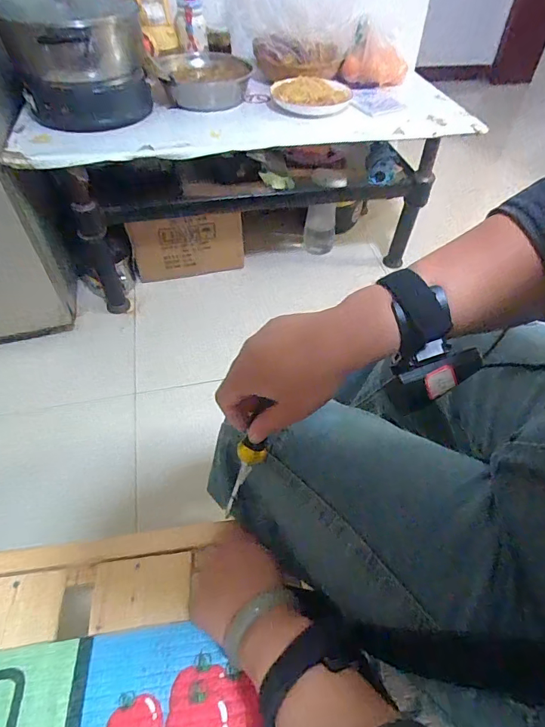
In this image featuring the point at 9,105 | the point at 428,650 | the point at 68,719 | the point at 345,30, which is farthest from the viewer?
the point at 345,30

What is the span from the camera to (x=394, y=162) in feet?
3.571

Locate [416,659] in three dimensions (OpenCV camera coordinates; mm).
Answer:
(100, 205, 280)

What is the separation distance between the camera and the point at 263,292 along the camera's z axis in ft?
4.299

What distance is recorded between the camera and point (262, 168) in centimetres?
103.5

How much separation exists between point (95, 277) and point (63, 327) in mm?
163

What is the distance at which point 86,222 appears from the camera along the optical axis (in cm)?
102.0

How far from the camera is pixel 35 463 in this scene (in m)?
0.908

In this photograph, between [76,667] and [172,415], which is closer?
[76,667]

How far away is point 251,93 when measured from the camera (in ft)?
3.443

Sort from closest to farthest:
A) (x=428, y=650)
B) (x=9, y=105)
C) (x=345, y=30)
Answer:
(x=428, y=650)
(x=9, y=105)
(x=345, y=30)

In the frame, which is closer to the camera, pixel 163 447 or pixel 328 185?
pixel 163 447

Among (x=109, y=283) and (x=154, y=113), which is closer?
(x=154, y=113)

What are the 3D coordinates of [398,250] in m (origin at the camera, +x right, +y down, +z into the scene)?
(0.410, -0.364, 1.338)

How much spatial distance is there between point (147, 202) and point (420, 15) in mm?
1029

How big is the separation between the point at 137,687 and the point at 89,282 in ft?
3.370

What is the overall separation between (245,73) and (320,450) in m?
1.013

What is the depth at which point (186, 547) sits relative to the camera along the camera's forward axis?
1.429 ft

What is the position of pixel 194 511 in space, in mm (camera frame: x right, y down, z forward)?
(-155, 299, 845)

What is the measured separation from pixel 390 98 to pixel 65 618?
127.3 cm

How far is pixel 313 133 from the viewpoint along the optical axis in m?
1.019

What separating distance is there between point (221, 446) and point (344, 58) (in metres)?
1.137

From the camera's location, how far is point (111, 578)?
16.46 inches
